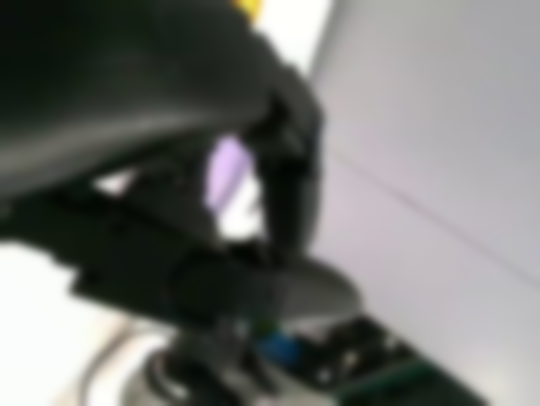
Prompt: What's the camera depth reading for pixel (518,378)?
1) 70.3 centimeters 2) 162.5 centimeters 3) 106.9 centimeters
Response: 1)

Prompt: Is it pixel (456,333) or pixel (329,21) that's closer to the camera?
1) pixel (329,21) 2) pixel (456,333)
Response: 1)

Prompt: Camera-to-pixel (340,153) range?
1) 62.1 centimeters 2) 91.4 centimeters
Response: 1)

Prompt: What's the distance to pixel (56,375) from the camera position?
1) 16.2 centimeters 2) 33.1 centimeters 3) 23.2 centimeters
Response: 2)

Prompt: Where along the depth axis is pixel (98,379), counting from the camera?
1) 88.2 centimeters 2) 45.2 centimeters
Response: 2)

